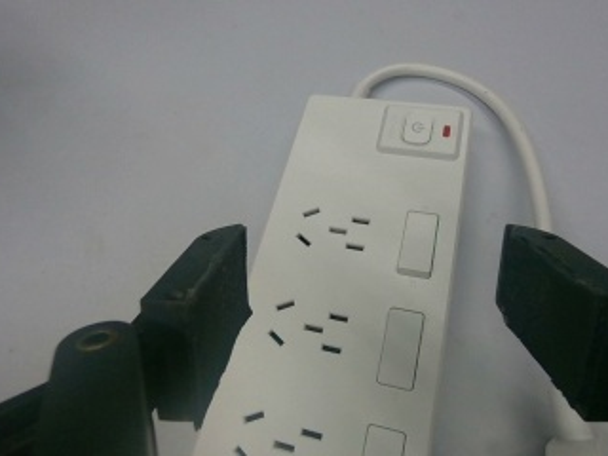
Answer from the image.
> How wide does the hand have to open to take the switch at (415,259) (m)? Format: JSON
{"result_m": 0.013}
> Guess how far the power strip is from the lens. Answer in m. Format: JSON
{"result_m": 0.156}
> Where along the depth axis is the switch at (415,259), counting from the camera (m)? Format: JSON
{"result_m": 0.172}
